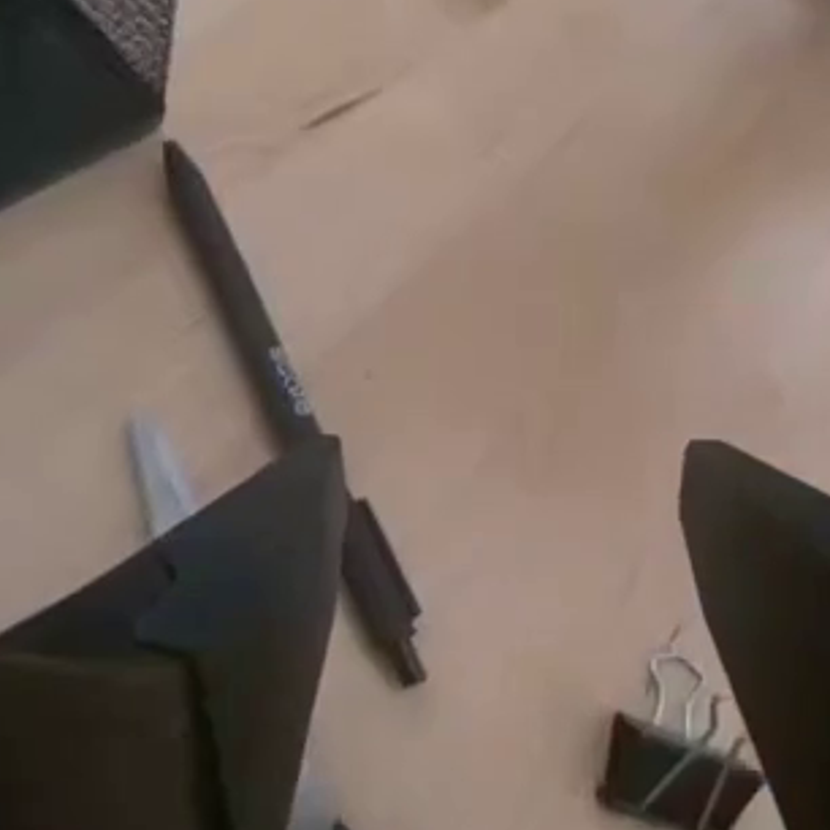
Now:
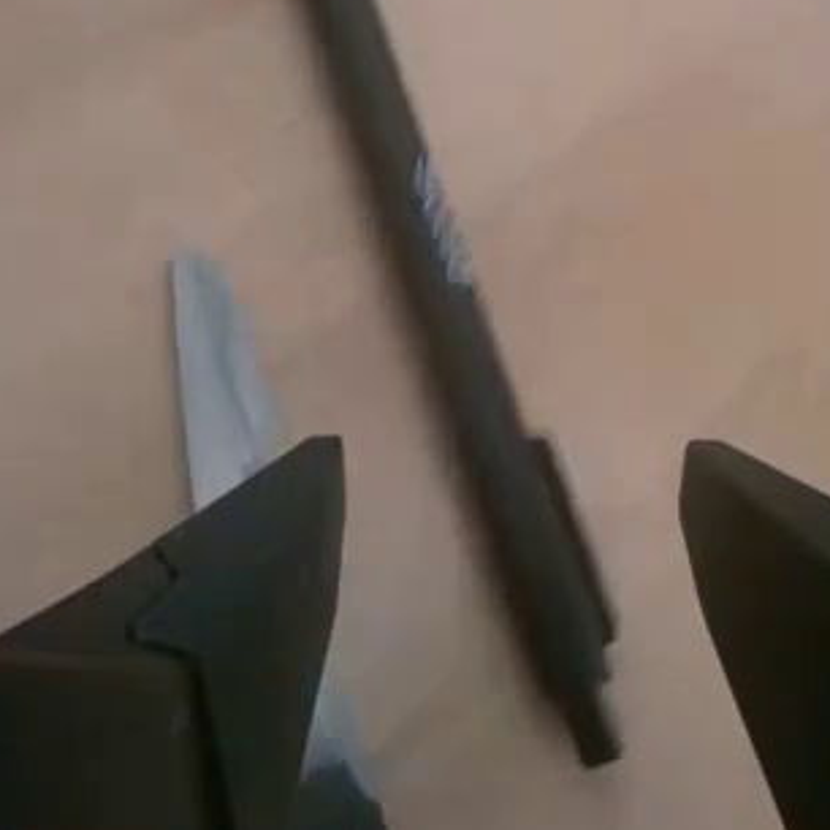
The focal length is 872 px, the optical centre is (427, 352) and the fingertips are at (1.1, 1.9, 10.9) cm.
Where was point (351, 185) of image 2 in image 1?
[229, 360]
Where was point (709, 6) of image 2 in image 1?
[455, 204]
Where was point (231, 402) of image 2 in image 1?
[175, 503]
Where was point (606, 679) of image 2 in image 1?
[412, 635]
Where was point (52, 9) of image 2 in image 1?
[40, 272]
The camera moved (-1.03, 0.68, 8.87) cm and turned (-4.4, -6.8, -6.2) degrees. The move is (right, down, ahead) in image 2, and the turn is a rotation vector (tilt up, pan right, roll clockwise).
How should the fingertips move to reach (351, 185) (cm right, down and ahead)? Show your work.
Match in image 1: (229, 360)
Lens distortion: small
Without the rotation = (229, 360) rotated by (4.4, 6.8, 6.2) degrees = (339, 278)
Shift in y = 278 − 185 = 93 px
Pixels from centre = 278 − 352 = -74 px
Depth = (focal length × move down − pixels from centre × move ahead) ÷ shift = (872 × 0.68 − (-74) × 8.87) ÷ 93 = (592.96 − (-656.38)) ÷ 93 = 1249.34 ÷ 93 = 13.4 cm
Right of the camera = (x − centre x) × depth ÷ focal length = (351 − 427) × 13.4 ÷ 872 = -1.2 cm
Down from the camera = (y − centre y) × depth ÷ focal length = (185 − 352) × 13.4 ÷ 872 = -2.6 cm
From the fingertips = (right, down, depth) − fingertips = (-1.2, -2.6, 13.4) − (1.1, 1.9, 10.9) = (-2.3, -4.5, 2.5) cm
Is that point where the fingertips would close? no
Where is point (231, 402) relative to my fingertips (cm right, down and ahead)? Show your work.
Match in image 1: (175, 503)
Lens distortion: small
Without the rotation = (175, 503) rotated by (4.4, 6.8, 6.2) degrees = (275, 410)
Shift in x = 275 − 231 = 44 px
Pixels from centre = 275 − 427 = -152 px
Depth = (focal length × move right − pixels from centre × move ahead) ÷ shift = (872 × (-1.03) − (-152) × 8.87) ÷ 44 = (-898.16 − (-1348.24)) ÷ 44 = 450.08 ÷ 44 = 10.2 cm
Right of the camera = (x − centre x) × depth ÷ focal length = (231 − 427) × 10.2 ÷ 872 = -2.3 cm
Down from the camera = (y − centre y) × depth ÷ focal length = (402 − 352) × 10.2 ÷ 872 = 0.6 cm
From the fingertips = (right, down, depth) − fingertips = (-2.3, 0.6, 10.2) − (1.1, 1.9, 10.9) = (-3.4, -1.3, -0.7) cm
Is that point where the fingertips would close? maybe
